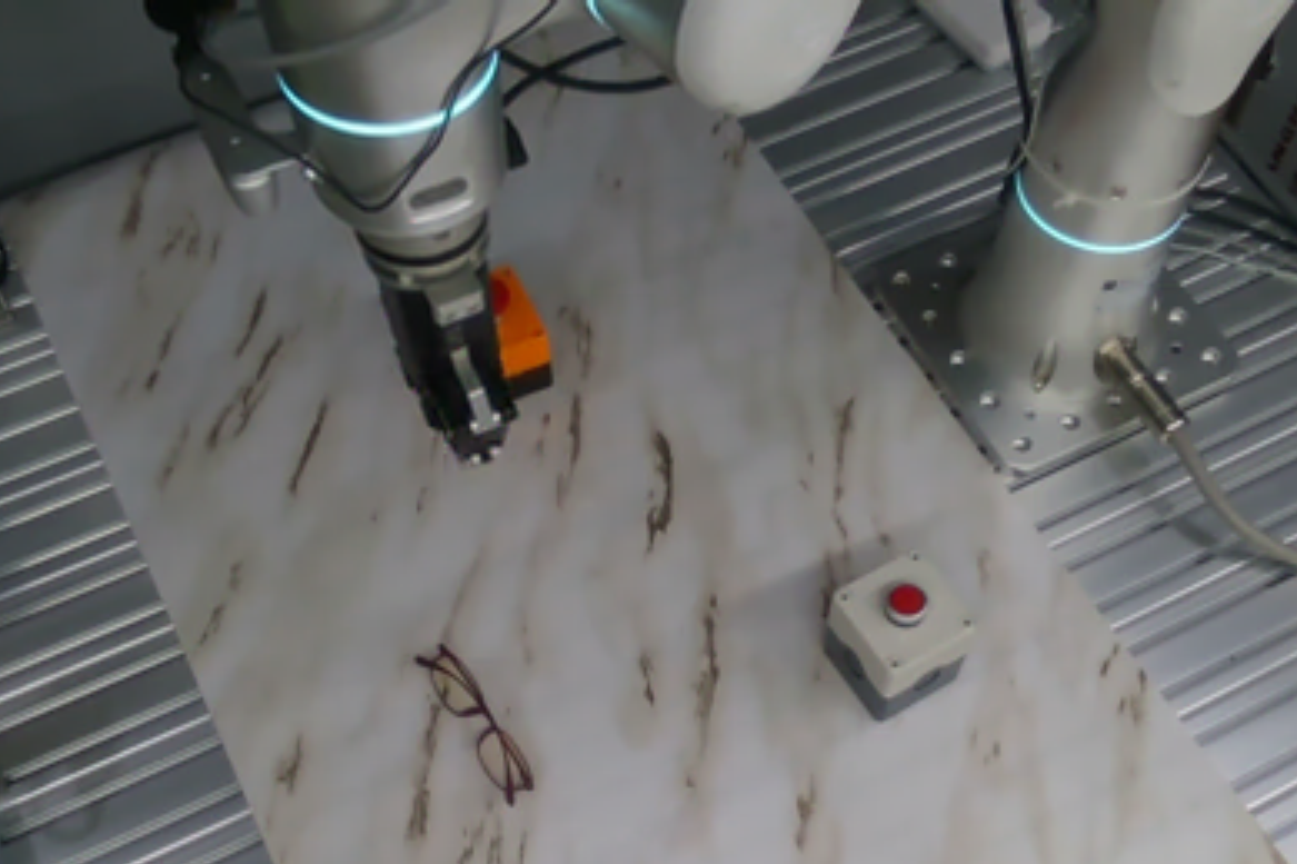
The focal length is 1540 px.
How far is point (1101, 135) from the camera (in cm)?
100.3
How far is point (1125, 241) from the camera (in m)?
1.083
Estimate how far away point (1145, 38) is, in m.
0.922
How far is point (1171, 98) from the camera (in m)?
0.961
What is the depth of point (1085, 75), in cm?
98.6
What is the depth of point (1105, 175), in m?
1.027
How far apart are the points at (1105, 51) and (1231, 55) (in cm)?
7.6
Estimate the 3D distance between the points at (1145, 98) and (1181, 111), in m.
0.028
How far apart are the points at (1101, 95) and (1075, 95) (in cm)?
2.3
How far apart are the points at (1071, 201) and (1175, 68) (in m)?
0.140
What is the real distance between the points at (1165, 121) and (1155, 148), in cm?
2.4
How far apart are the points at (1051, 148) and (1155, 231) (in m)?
0.104
